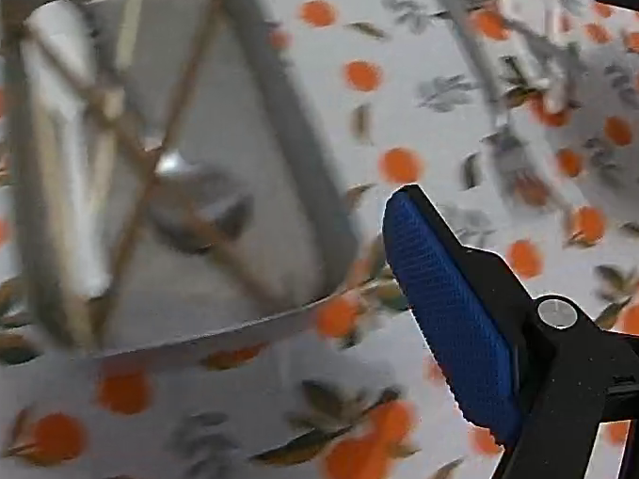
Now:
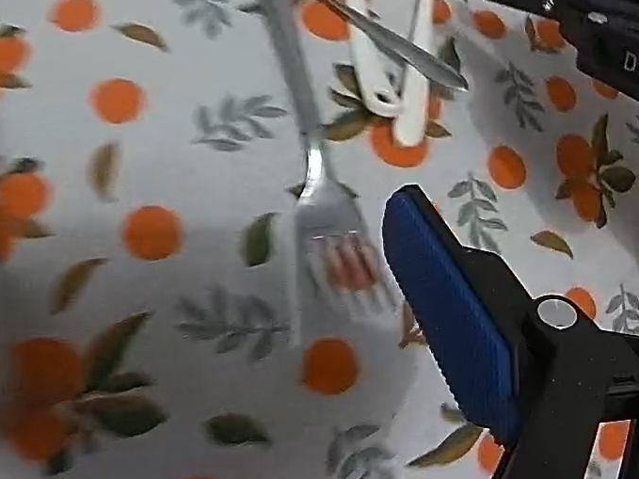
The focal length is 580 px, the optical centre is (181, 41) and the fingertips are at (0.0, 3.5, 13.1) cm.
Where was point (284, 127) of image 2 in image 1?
[476, 97]
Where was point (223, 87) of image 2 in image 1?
[431, 69]
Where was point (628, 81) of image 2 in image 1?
out of view
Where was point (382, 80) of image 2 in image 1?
[533, 68]
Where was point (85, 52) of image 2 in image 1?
[331, 41]
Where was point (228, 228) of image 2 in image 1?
[449, 163]
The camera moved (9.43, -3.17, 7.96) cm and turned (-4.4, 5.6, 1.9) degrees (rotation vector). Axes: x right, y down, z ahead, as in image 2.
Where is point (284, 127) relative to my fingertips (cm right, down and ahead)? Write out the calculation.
In image 1: (476, 97)
Lens distortion: too large to triangulate
Depth by eye ≈ 23.1 cm
Right of the camera = (x − centre x) × depth ÷ focal length = (284 − 181) × 23.1 ÷ 580 = 4.1 cm
Down from the camera = (y − centre y) × depth ÷ focal length = (127 − 41) × 23.1 ÷ 580 = 3.4 cm
From the fingertips = (right, down, depth) − fingertips = (4.1, 3.4, 23.1) − (0.0, 3.5, 13.1) = (4.1, -0.1, 10.0) cm
Would closing now pinch that exact spot? no
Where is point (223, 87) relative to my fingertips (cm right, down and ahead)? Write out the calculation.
In image 1: (431, 69)
Lens distortion: too large to triangulate
Depth by eye ≈ 24.0 cm
Right of the camera = (x − centre x) × depth ÷ focal length = (223 − 181) × 24.0 ÷ 580 = 1.7 cm
Down from the camera = (y − centre y) × depth ÷ focal length = (87 − 41) × 24.0 ÷ 580 = 1.9 cm
From the fingertips = (right, down, depth) − fingertips = (1.7, 1.9, 24.0) − (0.0, 3.5, 13.1) = (1.7, -1.6, 10.9) cm
Would closing now pinch that exact spot? no
